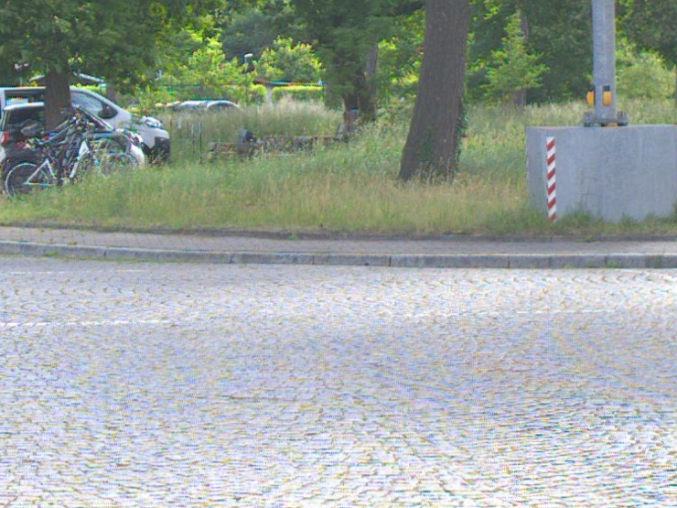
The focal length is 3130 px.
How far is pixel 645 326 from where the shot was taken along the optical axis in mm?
19896

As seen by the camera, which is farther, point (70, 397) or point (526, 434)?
point (70, 397)

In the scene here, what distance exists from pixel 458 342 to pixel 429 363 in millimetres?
1519

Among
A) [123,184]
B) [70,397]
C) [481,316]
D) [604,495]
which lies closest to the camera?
[604,495]

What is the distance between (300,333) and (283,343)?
2.43 ft

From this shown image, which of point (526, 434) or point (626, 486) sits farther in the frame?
point (526, 434)

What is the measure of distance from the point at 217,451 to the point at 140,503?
63.6 inches

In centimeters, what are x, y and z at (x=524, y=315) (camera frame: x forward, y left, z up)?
(2111, -125, -41)

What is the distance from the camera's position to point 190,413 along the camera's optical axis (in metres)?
14.9

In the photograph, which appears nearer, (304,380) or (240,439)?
(240,439)

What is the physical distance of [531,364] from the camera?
17.5 m

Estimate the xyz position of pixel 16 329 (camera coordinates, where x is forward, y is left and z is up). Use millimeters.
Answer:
(20409, 2099, -493)

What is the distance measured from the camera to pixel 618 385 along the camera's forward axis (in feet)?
53.6

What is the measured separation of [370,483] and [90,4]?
38425 mm

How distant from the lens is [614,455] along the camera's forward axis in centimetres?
1314

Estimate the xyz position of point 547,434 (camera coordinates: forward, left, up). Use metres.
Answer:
(13.93, -0.92, -0.79)

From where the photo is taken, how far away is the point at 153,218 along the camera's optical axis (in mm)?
34347

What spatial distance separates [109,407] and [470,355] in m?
3.39

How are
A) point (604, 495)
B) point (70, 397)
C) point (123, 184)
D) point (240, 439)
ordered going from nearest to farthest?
point (604, 495), point (240, 439), point (70, 397), point (123, 184)

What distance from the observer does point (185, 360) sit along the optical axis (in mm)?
17891

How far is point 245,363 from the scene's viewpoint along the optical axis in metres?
17.5

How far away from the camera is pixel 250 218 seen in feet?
109

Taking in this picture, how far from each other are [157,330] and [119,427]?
595 cm
